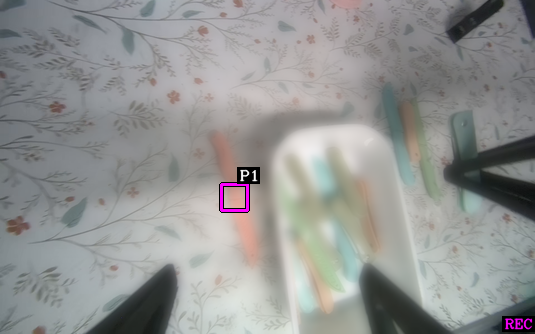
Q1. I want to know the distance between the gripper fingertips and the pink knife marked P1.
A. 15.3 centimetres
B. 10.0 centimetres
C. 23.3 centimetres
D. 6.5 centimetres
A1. A

